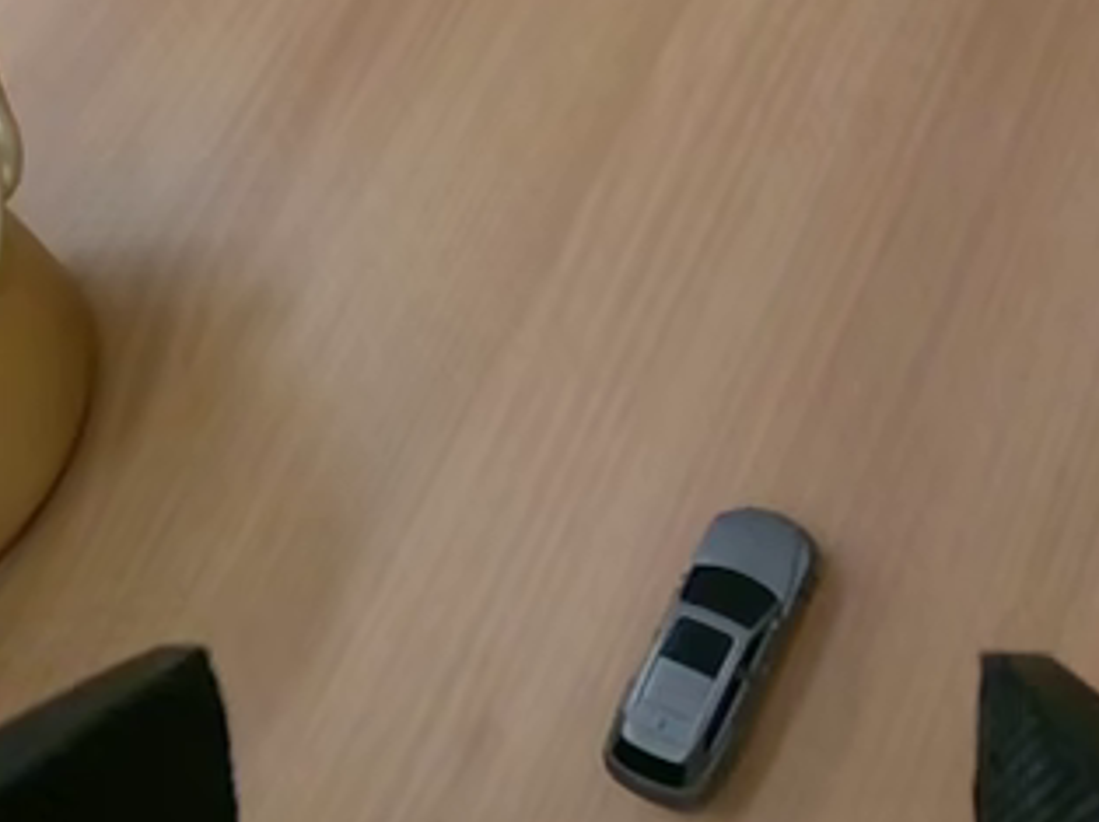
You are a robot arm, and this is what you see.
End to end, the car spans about 6.6 centimetres.
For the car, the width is 2.6 centimetres.
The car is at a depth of 28.2 centimetres.
